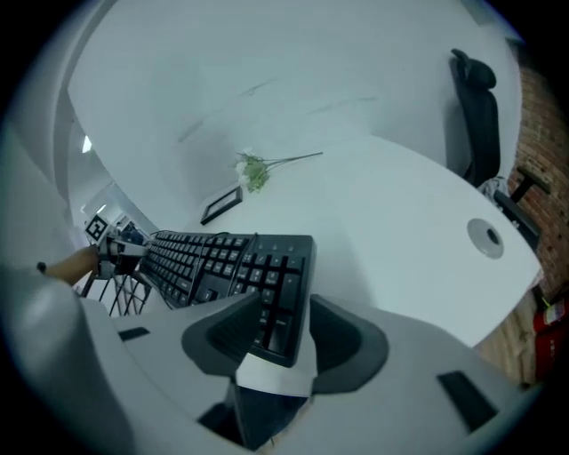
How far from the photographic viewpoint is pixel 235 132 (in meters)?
0.423

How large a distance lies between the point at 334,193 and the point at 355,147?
27.8cm

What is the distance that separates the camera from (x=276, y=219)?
0.875ft

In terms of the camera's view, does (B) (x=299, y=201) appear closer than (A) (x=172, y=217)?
Yes

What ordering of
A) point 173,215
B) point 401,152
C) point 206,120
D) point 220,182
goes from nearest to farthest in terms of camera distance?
point 401,152, point 206,120, point 220,182, point 173,215

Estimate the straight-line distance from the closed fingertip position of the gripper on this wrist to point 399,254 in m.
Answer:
0.148

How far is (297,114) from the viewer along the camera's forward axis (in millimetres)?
386

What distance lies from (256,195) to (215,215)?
14.2 centimetres

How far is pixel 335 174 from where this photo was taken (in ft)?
0.988

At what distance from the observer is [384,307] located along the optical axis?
10.6cm

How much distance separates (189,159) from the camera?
0.474m

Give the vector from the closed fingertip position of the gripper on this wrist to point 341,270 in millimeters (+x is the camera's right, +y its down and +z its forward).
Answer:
(75, 0, 46)

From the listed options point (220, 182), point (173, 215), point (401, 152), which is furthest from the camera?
point (173, 215)

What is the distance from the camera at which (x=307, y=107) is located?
0.368 m

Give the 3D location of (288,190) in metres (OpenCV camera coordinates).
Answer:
(0.006, -0.091, 0.326)

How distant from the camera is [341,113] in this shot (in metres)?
0.374

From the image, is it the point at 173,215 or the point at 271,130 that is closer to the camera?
the point at 271,130

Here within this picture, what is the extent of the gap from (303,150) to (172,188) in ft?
2.188

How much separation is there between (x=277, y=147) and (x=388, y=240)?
18.99 inches

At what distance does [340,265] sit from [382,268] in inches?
1.98

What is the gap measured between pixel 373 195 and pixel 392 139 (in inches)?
18.48

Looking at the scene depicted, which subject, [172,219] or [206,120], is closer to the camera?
[206,120]

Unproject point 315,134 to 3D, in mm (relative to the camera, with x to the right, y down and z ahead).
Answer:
(108, -344, 433)

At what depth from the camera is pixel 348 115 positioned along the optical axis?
14.87 inches

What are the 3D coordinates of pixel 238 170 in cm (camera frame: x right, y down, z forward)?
(-14.1, -17.1, 37.0)

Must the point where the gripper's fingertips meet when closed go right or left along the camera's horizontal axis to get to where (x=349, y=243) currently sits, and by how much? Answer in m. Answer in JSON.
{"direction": "right", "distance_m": 0.094}
